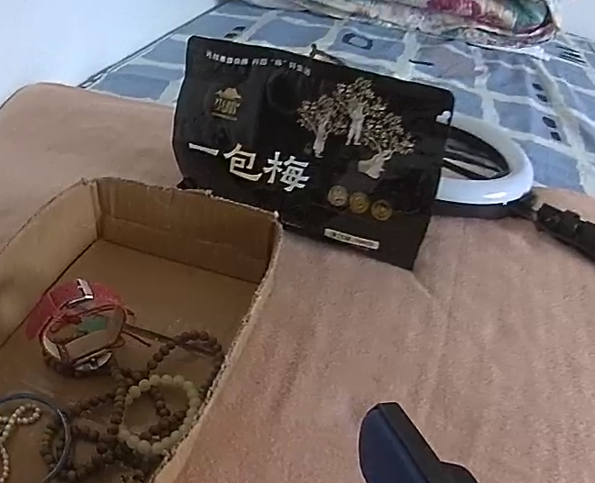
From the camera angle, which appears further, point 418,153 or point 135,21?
point 135,21

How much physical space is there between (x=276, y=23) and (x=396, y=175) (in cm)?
72.4

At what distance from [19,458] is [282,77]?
0.348 m

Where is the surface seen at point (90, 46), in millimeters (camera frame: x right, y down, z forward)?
(-309, -307, 782)

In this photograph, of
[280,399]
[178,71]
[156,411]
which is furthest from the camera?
[178,71]

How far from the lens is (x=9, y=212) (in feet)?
1.541

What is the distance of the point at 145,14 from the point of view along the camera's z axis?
91.8 centimetres

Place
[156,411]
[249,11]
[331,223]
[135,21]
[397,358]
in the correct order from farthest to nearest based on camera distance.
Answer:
[249,11], [135,21], [331,223], [397,358], [156,411]

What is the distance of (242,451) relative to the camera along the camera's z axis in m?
0.313

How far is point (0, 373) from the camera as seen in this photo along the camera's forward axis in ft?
1.066

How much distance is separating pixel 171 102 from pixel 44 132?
0.620 ft

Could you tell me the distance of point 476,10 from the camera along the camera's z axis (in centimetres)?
106.1

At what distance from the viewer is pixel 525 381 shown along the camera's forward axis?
14.99 inches

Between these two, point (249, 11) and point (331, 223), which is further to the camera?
point (249, 11)

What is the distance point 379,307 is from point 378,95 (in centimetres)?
16.4

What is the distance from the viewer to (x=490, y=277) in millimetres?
473

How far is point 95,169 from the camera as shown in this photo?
542 millimetres

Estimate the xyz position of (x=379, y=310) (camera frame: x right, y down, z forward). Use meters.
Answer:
(0.064, 0.052, 0.426)

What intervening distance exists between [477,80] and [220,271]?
0.694m

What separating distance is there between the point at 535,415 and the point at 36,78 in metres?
0.708

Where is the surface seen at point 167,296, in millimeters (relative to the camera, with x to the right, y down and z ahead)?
(-97, 41, 406)

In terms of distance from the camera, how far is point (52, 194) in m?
0.501

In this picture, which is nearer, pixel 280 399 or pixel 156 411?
pixel 156 411
